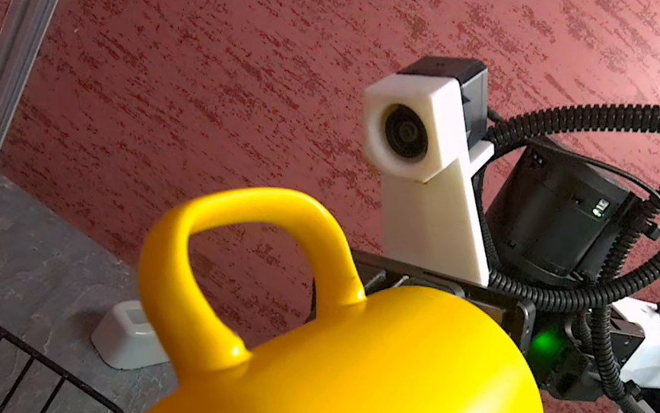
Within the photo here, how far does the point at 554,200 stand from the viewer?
0.245 m

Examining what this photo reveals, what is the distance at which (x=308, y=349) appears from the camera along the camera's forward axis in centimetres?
10.9

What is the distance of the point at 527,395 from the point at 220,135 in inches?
26.97

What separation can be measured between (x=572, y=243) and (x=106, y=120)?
2.330 feet

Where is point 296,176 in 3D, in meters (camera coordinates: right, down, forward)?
(-0.042, -0.036, 0.760)

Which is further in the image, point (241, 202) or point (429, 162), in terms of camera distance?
point (429, 162)

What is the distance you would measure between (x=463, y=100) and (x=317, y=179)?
1.862 feet

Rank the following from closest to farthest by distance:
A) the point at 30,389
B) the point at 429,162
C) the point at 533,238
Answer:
the point at 429,162
the point at 533,238
the point at 30,389

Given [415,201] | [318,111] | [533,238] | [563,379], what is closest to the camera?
[415,201]

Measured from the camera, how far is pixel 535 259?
25.3 centimetres

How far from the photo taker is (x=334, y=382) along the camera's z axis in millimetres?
96

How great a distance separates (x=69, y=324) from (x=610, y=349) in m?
0.566

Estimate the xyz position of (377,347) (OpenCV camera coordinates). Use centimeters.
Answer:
(1.1, 3.0, 11.2)

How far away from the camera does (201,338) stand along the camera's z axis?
0.105 metres

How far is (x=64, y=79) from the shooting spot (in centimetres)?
79.9

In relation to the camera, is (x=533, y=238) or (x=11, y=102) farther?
(x=11, y=102)

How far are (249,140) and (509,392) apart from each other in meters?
0.671

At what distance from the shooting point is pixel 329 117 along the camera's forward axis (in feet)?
2.415

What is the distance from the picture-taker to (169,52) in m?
0.762

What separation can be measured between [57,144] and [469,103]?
2.510 feet

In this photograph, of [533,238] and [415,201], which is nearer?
[415,201]

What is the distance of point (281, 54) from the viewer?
0.734 metres

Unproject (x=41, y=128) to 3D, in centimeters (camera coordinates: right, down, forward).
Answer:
(-40.6, -9.6, 81.9)
